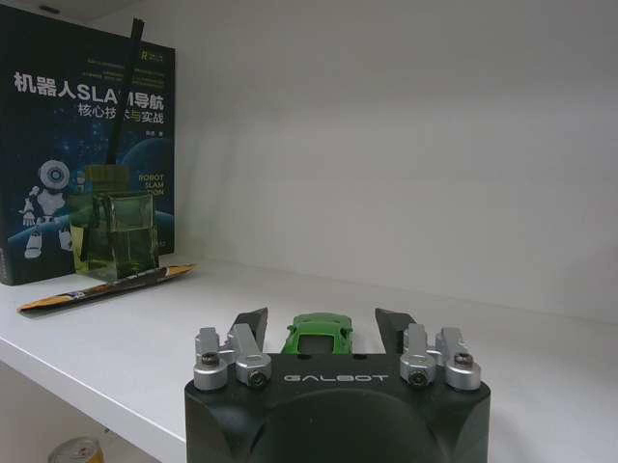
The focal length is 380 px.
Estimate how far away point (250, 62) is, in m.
0.40
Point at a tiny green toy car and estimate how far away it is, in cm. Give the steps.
Pixel: (316, 333)
Endpoints: (290, 333), (350, 333)
Size in pixels = 350 - 290 = 60 px
Physical size ~ 3.4 cm
Distance from the camera = focal length * physical size / size in pixels = 380 * 3.4 / 60 = 21.5 cm
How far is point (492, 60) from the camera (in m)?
0.28
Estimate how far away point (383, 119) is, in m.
0.33
